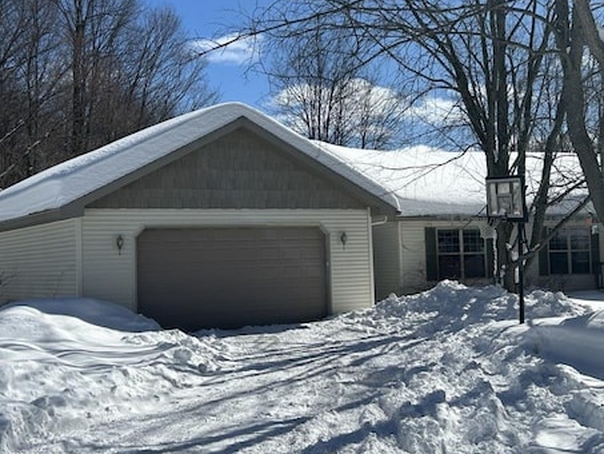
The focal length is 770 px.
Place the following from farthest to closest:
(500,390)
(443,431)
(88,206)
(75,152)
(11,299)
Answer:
(75,152) → (11,299) → (88,206) → (500,390) → (443,431)

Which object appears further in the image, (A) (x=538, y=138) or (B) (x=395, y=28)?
(A) (x=538, y=138)

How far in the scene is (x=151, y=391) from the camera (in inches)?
378

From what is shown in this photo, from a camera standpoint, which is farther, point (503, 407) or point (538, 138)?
point (538, 138)

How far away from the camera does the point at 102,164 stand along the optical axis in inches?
639

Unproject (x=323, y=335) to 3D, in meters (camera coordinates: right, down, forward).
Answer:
(0.41, 2.11, 15.14)

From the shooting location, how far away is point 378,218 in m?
20.1

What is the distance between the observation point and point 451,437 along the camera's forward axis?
262 inches

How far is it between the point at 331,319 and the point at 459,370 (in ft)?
27.6

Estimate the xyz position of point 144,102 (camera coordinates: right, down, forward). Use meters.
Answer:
(-8.97, -7.11, 43.82)

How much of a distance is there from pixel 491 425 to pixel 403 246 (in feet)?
55.4

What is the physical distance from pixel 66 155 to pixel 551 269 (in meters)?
23.7

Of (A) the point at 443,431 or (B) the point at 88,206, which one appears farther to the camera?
(B) the point at 88,206

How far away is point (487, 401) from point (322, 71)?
4.90m

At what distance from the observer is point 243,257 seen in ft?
56.7

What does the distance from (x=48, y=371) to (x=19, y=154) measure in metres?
28.2

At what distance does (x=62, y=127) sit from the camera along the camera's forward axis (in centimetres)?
3816

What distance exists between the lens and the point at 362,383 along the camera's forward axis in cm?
979

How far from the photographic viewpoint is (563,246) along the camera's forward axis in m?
25.6

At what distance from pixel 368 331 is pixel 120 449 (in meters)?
8.94

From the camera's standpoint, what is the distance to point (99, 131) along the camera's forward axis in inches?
1581

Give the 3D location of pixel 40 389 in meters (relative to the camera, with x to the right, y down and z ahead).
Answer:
(-2.86, 1.77, 8.53)

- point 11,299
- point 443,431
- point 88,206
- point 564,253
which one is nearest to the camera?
point 443,431
